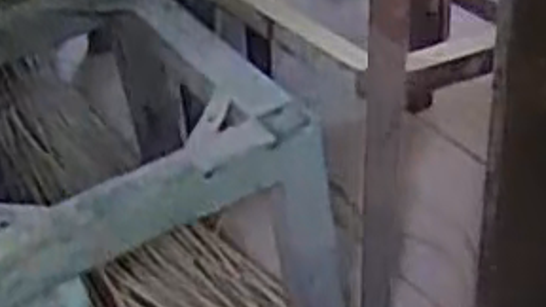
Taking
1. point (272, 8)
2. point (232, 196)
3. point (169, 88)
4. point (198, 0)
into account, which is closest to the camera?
point (232, 196)

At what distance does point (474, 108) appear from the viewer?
149.1 cm

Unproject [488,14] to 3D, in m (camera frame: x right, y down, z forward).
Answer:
(0.381, -0.246, 1.931)

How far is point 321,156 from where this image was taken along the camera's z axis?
3.485ft

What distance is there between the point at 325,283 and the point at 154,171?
0.26 meters

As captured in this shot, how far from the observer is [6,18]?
1.31 metres

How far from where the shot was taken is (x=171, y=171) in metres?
0.98

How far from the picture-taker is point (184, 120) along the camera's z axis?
4.755 ft

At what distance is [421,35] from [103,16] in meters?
0.81

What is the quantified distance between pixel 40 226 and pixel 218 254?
420mm

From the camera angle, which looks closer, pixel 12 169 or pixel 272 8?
pixel 272 8

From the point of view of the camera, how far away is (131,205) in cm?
98.2

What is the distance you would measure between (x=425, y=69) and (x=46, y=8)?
486mm

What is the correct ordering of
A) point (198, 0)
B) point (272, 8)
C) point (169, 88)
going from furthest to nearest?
point (169, 88) > point (198, 0) > point (272, 8)

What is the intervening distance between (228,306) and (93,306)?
0.526 feet

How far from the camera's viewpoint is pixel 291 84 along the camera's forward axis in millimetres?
1191

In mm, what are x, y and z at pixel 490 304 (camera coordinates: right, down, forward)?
(218, 151, 1084)

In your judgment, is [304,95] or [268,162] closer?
[268,162]

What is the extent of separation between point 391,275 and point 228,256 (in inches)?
8.06

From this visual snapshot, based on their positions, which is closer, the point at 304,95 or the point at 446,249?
the point at 304,95

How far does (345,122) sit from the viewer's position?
4.258 feet

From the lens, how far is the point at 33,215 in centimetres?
96.8

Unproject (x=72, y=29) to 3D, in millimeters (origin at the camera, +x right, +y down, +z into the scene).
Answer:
(-241, -149, 1317)
